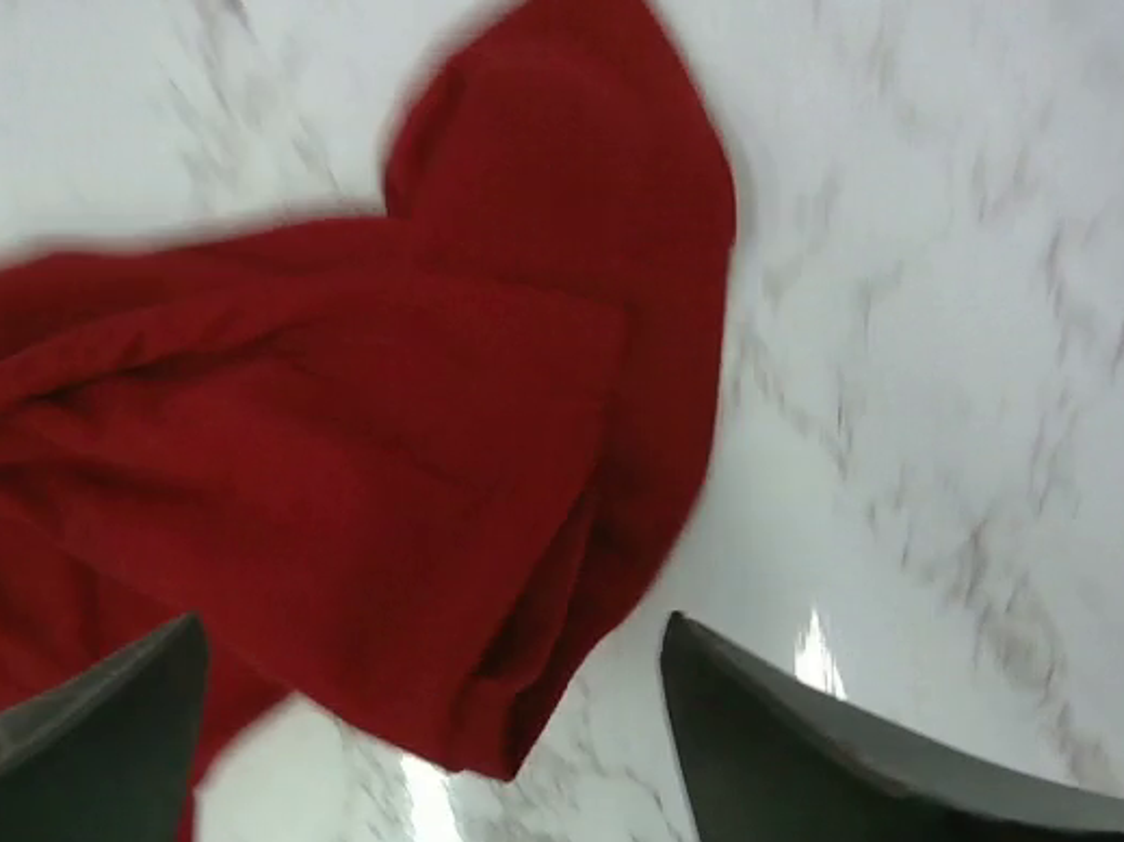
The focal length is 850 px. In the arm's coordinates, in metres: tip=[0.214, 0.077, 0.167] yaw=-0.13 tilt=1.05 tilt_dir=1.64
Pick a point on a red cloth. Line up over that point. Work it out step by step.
Red cloth: at (399, 444)
Where the gripper would land: (561, 642)
Offset right in the picture: about -0.050 m
Offset up in the picture: about 0.064 m
Picture right, in the arm's axes = (cos(yaw), sin(yaw)) = (cos(-0.13), sin(-0.13)) = (0.992, -0.130)
Picture up, in the arm's axes = (-sin(yaw), cos(yaw)) = (0.130, 0.992)
Move = offset right * picture right + offset up * picture up = -0.050 * (0.992, -0.130) + 0.064 * (0.130, 0.992) = (-0.041, 0.070) m
Goal = tip + move = (0.214, 0.077) + (-0.041, 0.070) = (0.173, 0.147) m
Distance to move = sqrt((-0.041)^2 + 0.070^2) = 0.081 m
Lined up to begin with (within 0.02 m)? 0.081 >= 0.02, so no
